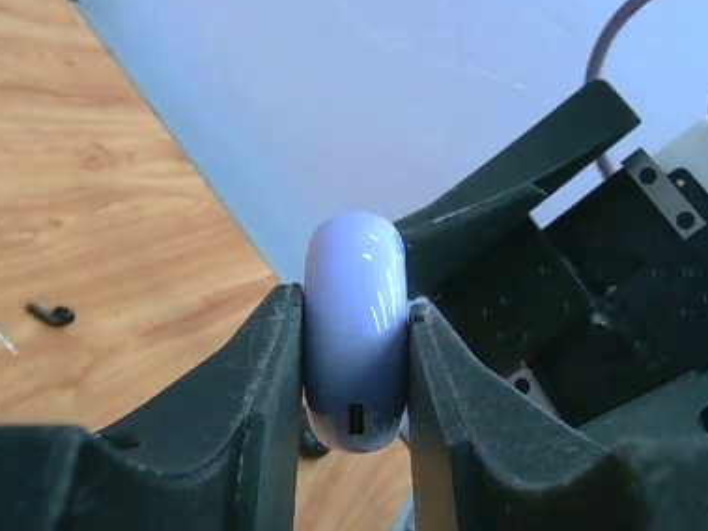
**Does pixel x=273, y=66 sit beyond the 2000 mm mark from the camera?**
no

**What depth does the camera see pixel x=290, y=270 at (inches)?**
That's 35.8 in.

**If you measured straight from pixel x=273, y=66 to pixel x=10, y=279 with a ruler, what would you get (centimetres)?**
Approximately 47.3 cm.

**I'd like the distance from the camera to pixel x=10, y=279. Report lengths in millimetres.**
486 mm from the camera.

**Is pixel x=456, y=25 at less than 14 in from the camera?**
no

